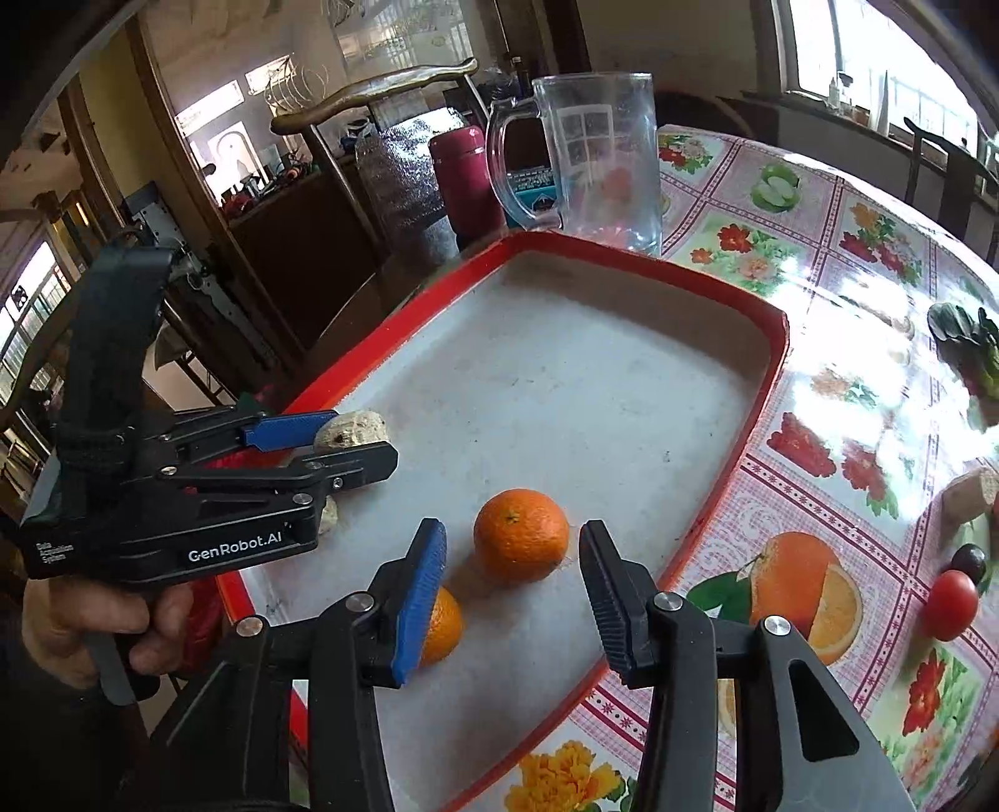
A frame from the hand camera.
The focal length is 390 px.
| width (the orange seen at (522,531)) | 34 mm |
